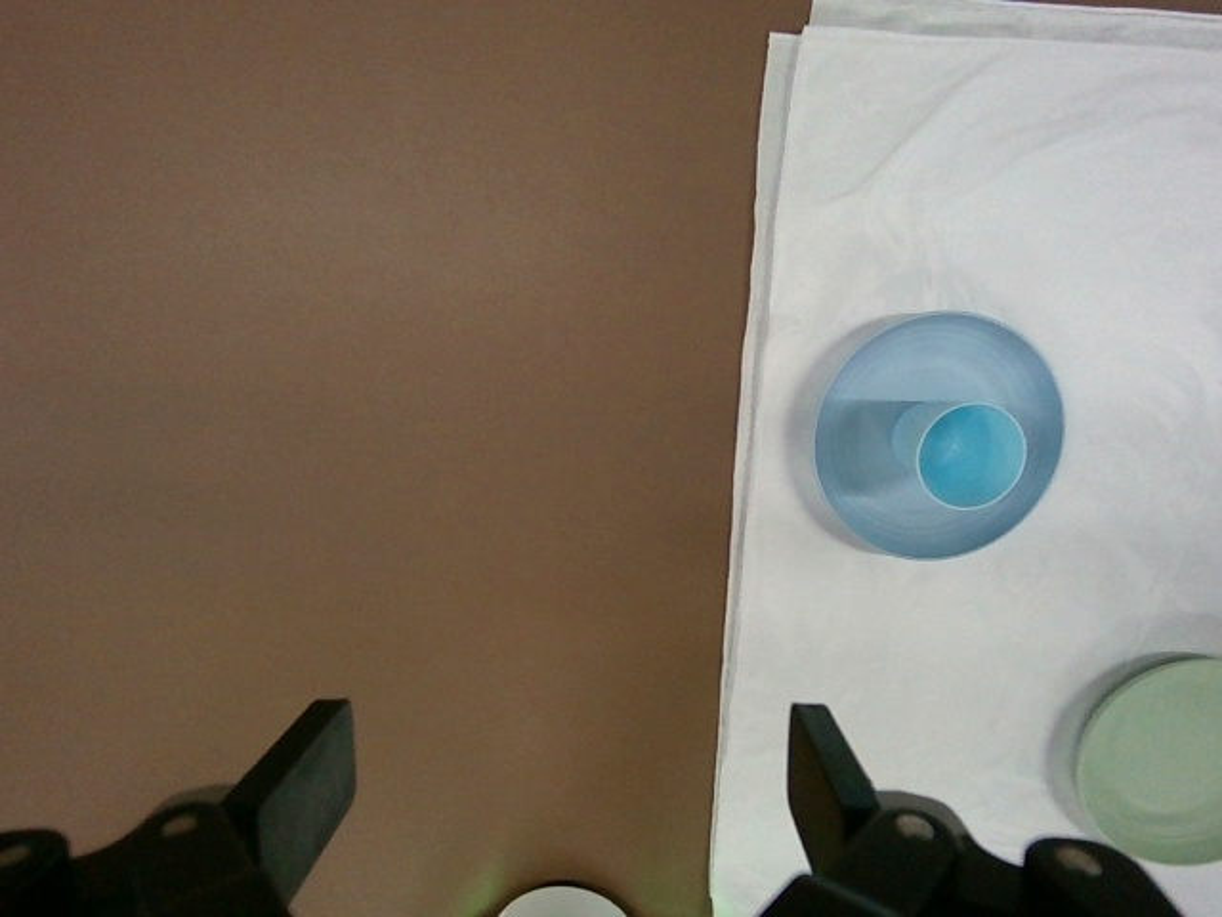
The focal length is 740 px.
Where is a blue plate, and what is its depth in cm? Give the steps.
Location: (862, 457)
Opposite edges: (814, 435), (1062, 435)
Apparent size = 1062 - 814 = 248 px
Actual size ≈ 19.6 cm
Depth = focal length * actual size / apparent size = 740 * 19.6 / 248 = 58.5 cm
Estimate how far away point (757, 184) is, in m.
0.561
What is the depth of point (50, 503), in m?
0.612
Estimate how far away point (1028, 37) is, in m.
0.538
